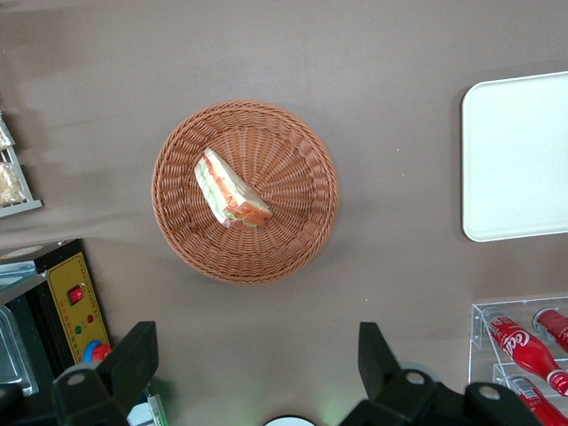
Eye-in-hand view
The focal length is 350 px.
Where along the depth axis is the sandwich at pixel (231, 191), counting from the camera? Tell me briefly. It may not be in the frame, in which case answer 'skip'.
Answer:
Seen from the camera, the sandwich at pixel (231, 191) lies at a depth of 48.0 centimetres.
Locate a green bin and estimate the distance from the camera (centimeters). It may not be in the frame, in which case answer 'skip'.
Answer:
skip
